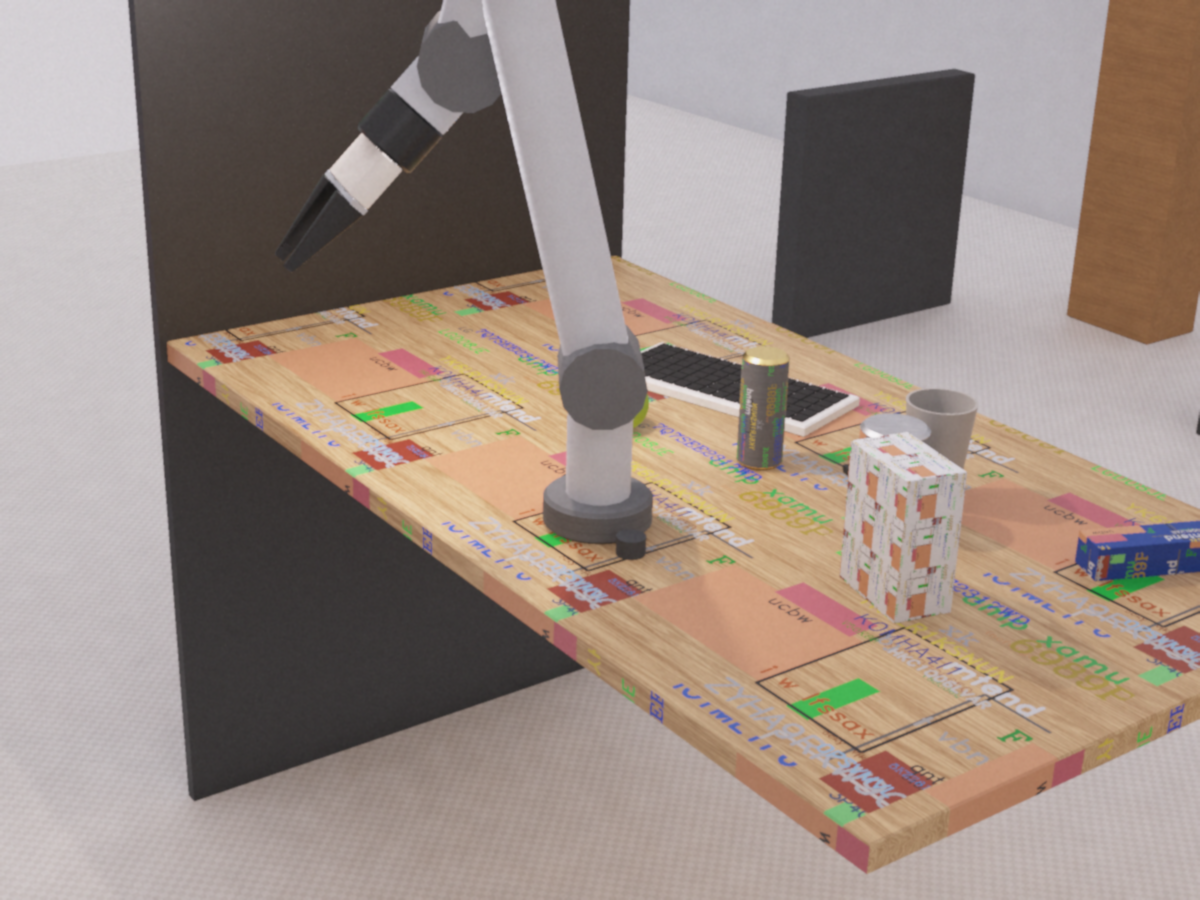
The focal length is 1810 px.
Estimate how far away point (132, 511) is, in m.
3.58
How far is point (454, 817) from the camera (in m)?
2.65
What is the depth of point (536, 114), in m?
1.71
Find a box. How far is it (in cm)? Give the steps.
Pixel: (902, 526)
Opposite edges: (894, 623), (911, 435)
Size in pixels = sqrt((911 - 894)**2 + (623 - 435)**2) = 189 px
Real size ~ 18.4 cm
Distance from the camera = focal length * real size / size in pixels = 1810 * 18.4 / 189 = 176.2 cm
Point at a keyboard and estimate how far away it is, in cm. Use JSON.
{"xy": [723, 385], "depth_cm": 225.2}
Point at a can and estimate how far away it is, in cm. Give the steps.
Pixel: (762, 408)
Opposite edges: (758, 469), (766, 346)
Size in pixels = sqrt((766 - 758)**2 + (469 - 346)**2) = 123 px
Real size ~ 14.0 cm
Distance from the camera = focal length * real size / size in pixels = 1810 * 14.0 / 123 = 206.0 cm
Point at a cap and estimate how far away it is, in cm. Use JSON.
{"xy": [630, 544], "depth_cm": 183.4}
